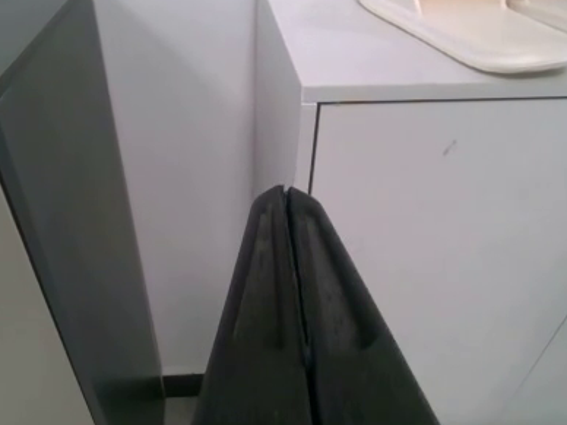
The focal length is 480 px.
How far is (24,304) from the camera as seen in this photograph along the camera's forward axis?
1.082 feet

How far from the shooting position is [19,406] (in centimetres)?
39.8

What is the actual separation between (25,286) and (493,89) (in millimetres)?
341

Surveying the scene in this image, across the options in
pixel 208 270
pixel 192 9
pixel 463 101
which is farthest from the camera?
pixel 208 270

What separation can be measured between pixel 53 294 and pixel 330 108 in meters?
0.23

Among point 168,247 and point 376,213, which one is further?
point 168,247

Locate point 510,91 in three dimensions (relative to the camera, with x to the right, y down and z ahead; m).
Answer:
(0.144, -0.077, 0.318)

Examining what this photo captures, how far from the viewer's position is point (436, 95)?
31.9cm

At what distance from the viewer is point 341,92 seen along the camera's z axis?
311mm

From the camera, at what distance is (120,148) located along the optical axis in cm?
57.2

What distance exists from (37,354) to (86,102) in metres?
0.23

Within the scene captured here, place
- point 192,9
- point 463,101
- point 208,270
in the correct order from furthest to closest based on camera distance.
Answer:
point 208,270
point 192,9
point 463,101

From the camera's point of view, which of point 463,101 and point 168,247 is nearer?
point 463,101

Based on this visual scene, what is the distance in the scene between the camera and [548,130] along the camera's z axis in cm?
33.5

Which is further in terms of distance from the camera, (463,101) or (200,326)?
(200,326)

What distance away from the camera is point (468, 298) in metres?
0.42

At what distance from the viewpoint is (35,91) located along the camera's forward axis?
12.36 inches

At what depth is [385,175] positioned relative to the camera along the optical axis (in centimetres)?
33.8

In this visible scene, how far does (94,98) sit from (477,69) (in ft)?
1.14

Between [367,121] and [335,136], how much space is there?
22 mm

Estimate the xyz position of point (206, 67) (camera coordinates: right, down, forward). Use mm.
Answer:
(-88, -163, 539)

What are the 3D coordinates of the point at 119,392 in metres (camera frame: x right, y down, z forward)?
(-0.180, 0.197, 0.504)

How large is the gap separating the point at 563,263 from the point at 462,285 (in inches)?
3.27
